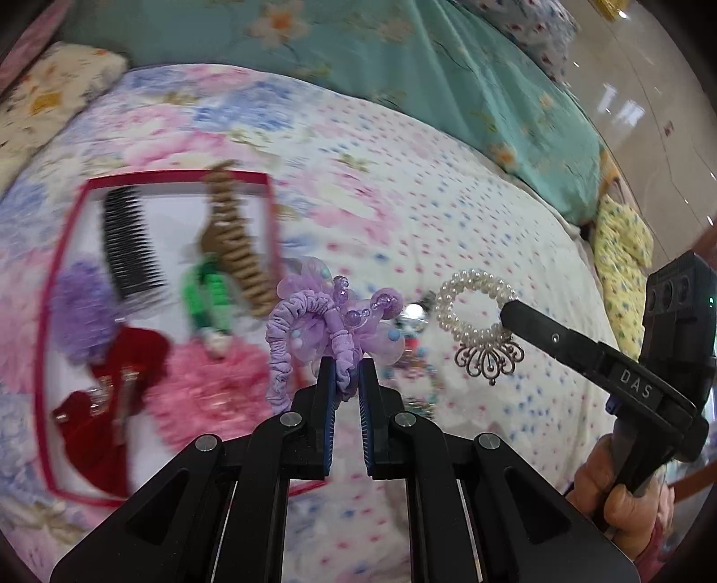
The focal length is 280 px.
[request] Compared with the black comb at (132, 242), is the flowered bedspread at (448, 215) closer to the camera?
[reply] No.
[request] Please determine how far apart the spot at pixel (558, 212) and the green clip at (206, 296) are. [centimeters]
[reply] 95.1
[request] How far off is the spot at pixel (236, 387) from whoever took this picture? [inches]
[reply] 6.1
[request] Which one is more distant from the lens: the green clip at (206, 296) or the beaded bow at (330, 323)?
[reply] green clip
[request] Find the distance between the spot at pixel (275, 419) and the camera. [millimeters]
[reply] 78
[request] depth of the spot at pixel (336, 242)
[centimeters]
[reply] 28.5
